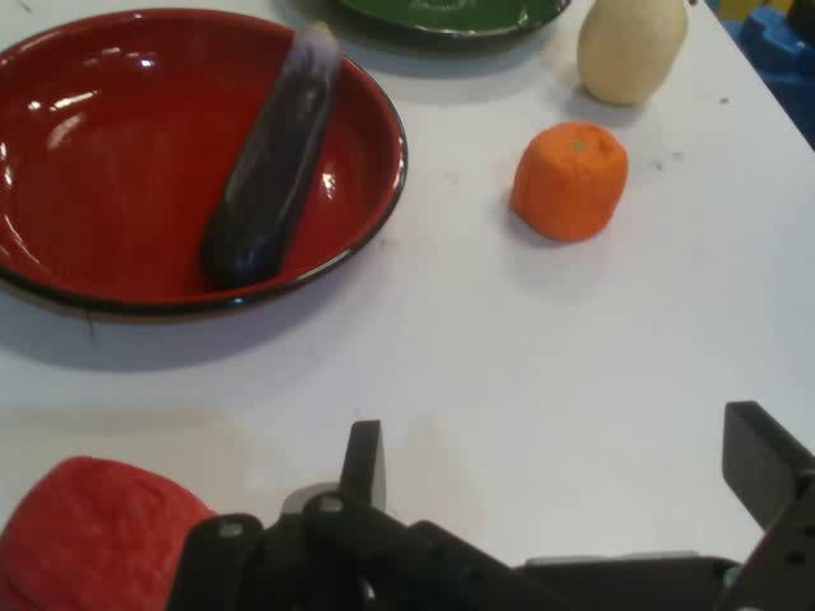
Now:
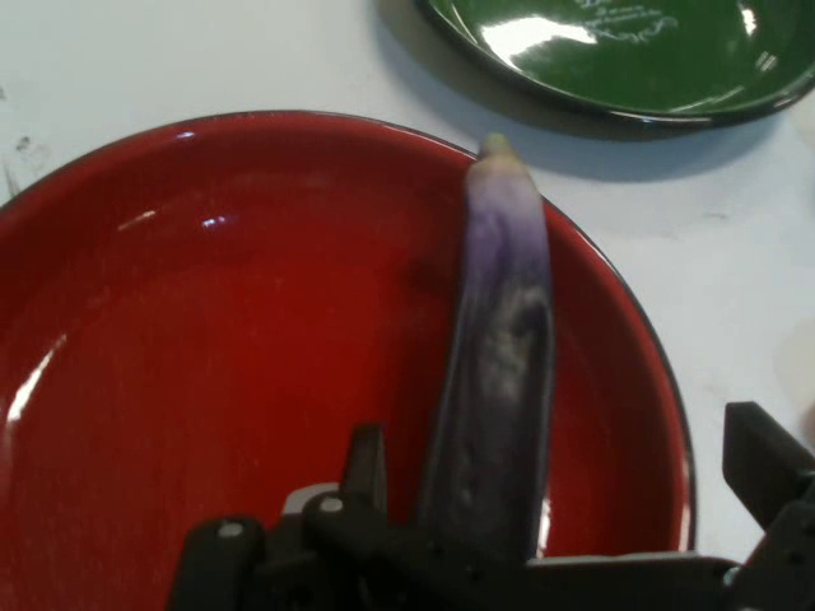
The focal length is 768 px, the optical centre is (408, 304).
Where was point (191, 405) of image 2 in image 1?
[127, 155]
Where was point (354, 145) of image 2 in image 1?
[240, 30]
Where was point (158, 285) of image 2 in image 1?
[115, 101]
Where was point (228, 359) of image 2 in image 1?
[152, 137]
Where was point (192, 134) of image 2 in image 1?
[141, 17]
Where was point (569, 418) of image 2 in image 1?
[355, 175]
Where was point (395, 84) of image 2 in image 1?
[282, 21]
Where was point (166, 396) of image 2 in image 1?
[112, 150]
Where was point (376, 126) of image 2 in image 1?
[253, 19]
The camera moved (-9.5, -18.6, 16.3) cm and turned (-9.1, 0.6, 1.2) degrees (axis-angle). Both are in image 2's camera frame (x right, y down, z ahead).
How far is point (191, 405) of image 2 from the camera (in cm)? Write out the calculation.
Match in image 1: (127, 155)
Lens distortion: small
With the camera's turn undone = (127, 155) rotated by (9.1, -0.6, -1.2) degrees = (100, 29)
Shift in y = 29 - 405 = -376 px
Pixels from centre = 29 - 304 = -275 px
Depth = (focal length × move down - pixels from centre × move ahead) / shift = (768 × (-18.6) - (-275) × 16.3) / (-376) = (-14284.8 - (-4482.5)) / (-376) = -9802.3 / (-376) = 26.1 cm
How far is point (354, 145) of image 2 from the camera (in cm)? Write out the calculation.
Match in image 1: (240, 30)
Lens distortion: small
With the camera's turn undone = (240, 30) rotated by (9.1, -0.6, -1.2) degrees = (211, -114)
Shift in y = -114 - 145 = -259 px
Pixels from centre = -114 - 304 = -418 px
Depth = (focal length × move down - pixels from centre × move ahead) / shift = (768 × (-18.6) - (-418) × 16.3) / (-259) = (-14284.8 - (-6813.4)) / (-259) = -7471.4 / (-259) = 28.8 cm
